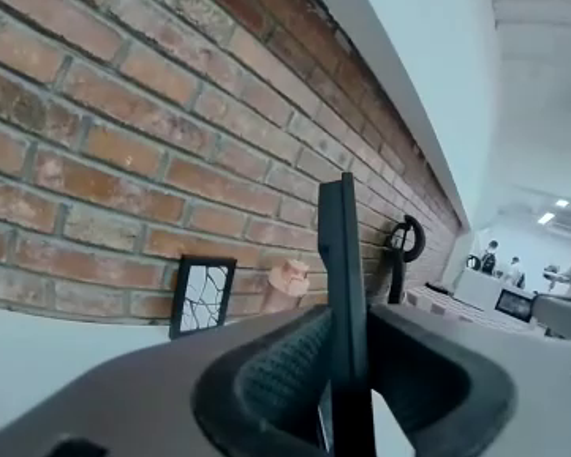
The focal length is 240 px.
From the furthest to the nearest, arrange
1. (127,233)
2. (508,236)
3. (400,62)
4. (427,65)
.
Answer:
(508,236) → (427,65) → (400,62) → (127,233)

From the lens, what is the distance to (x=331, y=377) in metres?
0.10

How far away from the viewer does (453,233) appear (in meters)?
1.96

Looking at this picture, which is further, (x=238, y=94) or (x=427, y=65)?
(x=427, y=65)

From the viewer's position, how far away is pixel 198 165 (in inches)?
14.95

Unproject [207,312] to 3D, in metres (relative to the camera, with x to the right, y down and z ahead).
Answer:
(-0.148, 0.159, 0.457)

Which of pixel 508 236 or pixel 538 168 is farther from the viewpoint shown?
pixel 508 236

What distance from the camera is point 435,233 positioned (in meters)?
1.48

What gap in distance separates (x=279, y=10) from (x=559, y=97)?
10.177ft

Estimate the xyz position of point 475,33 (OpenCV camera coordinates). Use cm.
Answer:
(83.6, -88.7, 62.9)

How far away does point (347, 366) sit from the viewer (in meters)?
0.10

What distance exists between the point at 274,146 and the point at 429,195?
3.452 ft

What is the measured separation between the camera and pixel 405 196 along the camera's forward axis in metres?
0.93

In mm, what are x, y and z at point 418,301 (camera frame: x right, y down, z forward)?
(777, 472, 1291)

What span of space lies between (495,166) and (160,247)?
3.02m

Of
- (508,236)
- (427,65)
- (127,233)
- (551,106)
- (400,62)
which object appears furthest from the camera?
(508,236)

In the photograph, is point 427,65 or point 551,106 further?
point 551,106

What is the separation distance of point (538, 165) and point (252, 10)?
120.48 inches

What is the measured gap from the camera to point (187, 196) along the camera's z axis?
389 millimetres

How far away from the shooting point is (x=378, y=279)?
1.01m

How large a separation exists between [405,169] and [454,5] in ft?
2.17

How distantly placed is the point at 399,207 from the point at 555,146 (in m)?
2.60

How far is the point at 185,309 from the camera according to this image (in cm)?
41.9
